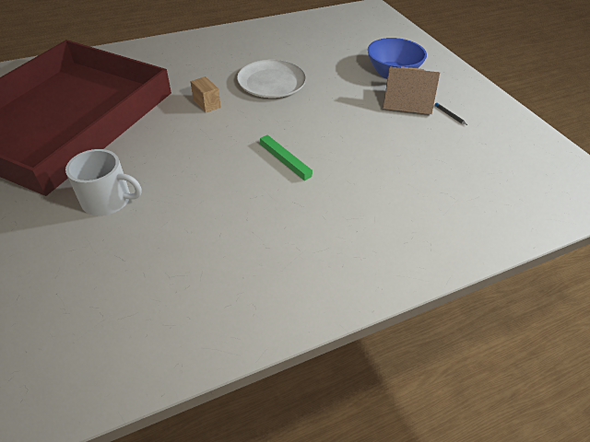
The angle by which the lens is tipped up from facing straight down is 42 degrees.
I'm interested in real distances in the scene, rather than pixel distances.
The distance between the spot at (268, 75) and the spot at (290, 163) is 32 cm.
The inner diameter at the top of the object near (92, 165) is 7 cm.
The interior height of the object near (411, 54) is 4 cm.
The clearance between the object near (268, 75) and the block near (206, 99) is 7 cm.
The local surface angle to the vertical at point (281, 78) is 90 degrees.
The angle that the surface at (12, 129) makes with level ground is 0 degrees.
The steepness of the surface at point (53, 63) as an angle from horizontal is 90 degrees.
